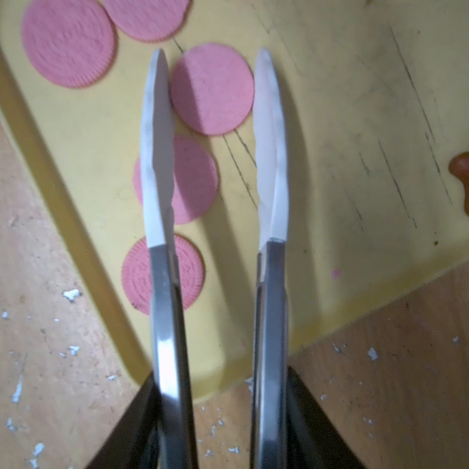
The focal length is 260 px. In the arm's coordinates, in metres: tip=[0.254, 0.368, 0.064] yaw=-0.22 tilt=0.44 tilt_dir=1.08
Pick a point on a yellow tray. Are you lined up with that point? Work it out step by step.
Yellow tray: at (397, 74)
Going straight down, the gripper lands at: (205, 325)
Offset right in the image: about 0.107 m
Offset up in the image: about 0.132 m
Image right, in the arm's axes = (cos(yaw), sin(yaw)) = (cos(-0.22), sin(-0.22)) = (0.976, -0.218)
Image up, in the arm's axes = (-sin(yaw), cos(yaw)) = (0.218, 0.976)
Move = offset right * image right + offset up * image up = 0.107 * (0.976, -0.218) + 0.132 * (0.218, 0.976) = (0.133, 0.106) m
New position = tip + move = (0.254, 0.368) + (0.133, 0.106) = (0.387, 0.474) m
Length of the move = sqrt(0.133^2 + 0.106^2) = 0.170 m
Lined up (within 0.02 m)? 0.170 >= 0.02, so no
